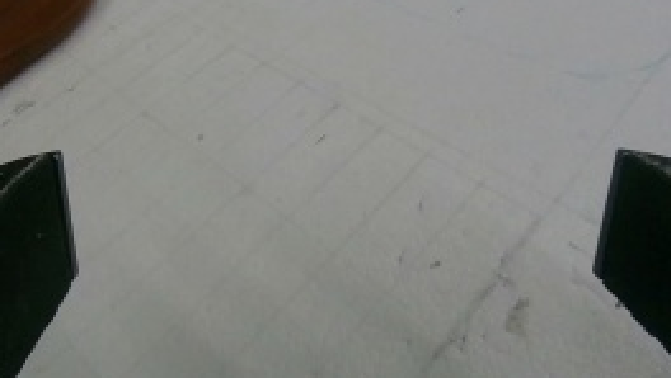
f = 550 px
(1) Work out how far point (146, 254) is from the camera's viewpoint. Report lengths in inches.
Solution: around 6.8 inches
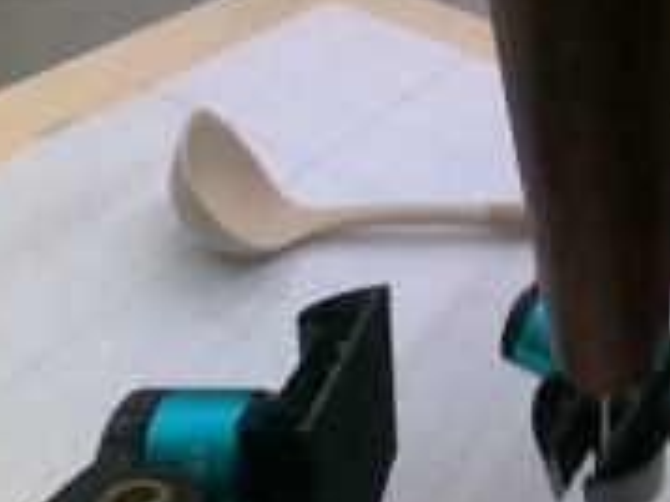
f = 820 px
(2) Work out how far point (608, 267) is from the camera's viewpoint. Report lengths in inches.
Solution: around 3.6 inches
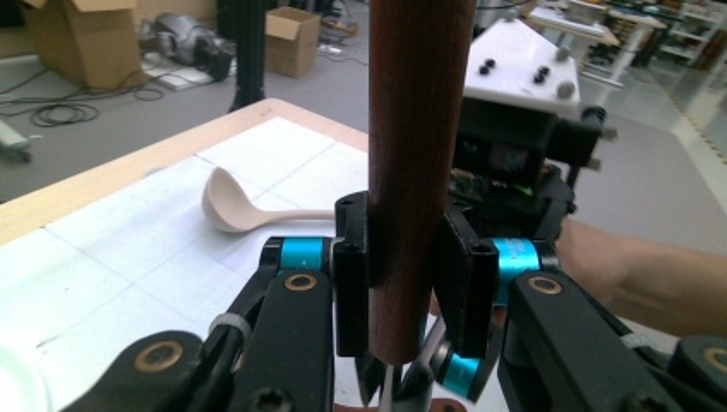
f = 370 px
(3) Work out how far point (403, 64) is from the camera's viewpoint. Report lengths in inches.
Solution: around 2.8 inches
